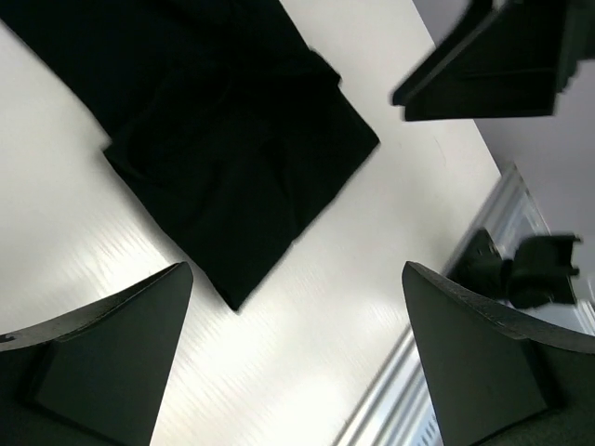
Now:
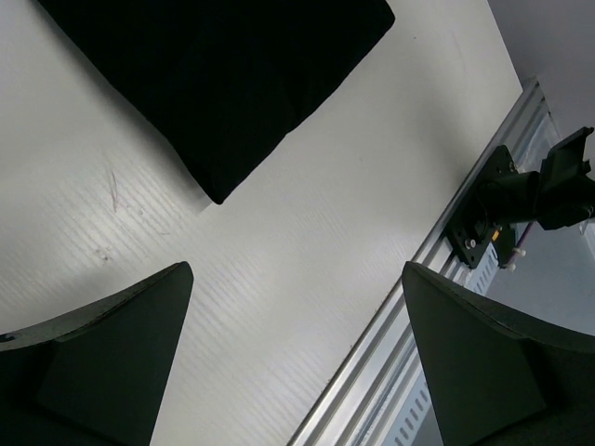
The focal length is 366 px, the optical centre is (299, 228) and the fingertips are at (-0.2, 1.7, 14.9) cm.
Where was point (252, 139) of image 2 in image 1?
[262, 256]
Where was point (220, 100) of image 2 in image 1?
[239, 229]
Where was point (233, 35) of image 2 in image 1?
[250, 175]
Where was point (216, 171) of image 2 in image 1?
[235, 287]
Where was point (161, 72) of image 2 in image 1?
[196, 216]
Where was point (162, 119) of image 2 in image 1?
[196, 253]
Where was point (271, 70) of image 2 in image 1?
[279, 197]
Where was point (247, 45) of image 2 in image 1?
[261, 181]
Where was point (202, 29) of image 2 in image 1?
[227, 175]
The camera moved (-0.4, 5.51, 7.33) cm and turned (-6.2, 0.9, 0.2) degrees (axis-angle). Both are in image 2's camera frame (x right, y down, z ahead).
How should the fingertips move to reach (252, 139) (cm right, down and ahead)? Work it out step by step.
Same point in image 1: (262, 256)
Lens distortion: small
With the camera's turn undone = (262, 256) rotated by (6.2, -0.9, -0.2) degrees = (256, 216)
Shift in y = 216 - 139 = 77 px
Pixels from centre = 216 - 228 = -12 px
Depth = (focal length × move down - pixels from centre × move ahead) / shift = (366 × 5.51 - (-12) × 7.33) / 77 = (2016.66 - (-87.96)) / 77 = 2104.62 / 77 = 27.3 cm
Right of the camera = (x - centre x) × depth / focal length = (252 - 299) × 27.3 / 366 = -3.5 cm
Down from the camera = (y - centre y) × depth / focal length = (139 - 228) × 27.3 / 366 = -6.6 cm
Offset = (right, down, depth) - fingertips = (-3.5, -6.6, 27.3) - (-0.2, 1.7, 14.9) = (-3.3, -8.3, 12.4) cm
Is that point where the fingertips would close? no
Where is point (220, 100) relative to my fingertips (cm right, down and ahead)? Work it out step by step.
Same point in image 1: (239, 229)
Lens distortion: small
With the camera's turn undone = (239, 229) rotated by (6.2, -0.9, -0.2) degrees = (233, 189)
Shift in y = 189 - 100 = 89 px
Pixels from centre = 189 - 228 = -39 px
Depth = (focal length × move down - pixels from centre × move ahead) / shift = (366 × 5.51 - (-39) × 7.33) / 89 = (2016.66 - (-285.87)) / 89 = 2302.53 / 89 = 25.9 cm
Right of the camera = (x - centre x) × depth / focal length = (220 - 299) × 25.9 / 366 = -5.6 cm
Down from the camera = (y - centre y) × depth / focal length = (100 - 228) × 25.9 / 366 = -9.1 cm
Offset = (right, down, depth) - fingertips = (-5.6, -9.1, 25.9) - (-0.2, 1.7, 14.9) = (-5.4, -10.8, 11.0) cm
Is that point where the fingertips would close? no
